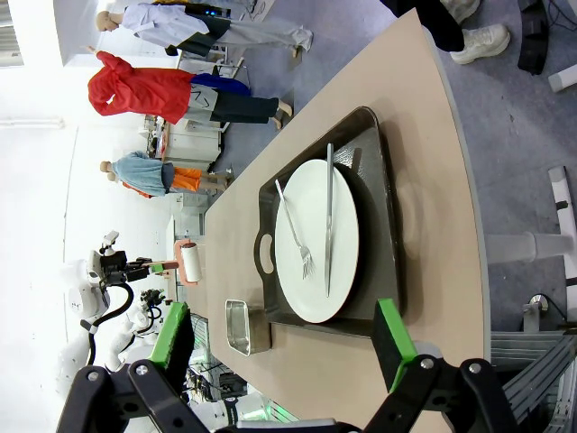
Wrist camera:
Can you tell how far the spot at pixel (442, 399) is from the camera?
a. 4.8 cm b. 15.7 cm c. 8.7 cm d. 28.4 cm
c.
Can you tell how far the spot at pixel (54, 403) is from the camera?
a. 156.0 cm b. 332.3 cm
b.
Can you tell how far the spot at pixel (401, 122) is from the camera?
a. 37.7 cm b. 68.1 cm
a.
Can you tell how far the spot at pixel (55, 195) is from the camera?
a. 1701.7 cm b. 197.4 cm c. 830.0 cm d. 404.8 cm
d.
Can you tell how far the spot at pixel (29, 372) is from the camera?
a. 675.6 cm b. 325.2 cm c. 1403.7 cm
b.
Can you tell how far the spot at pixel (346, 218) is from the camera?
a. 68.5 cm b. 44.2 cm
b.
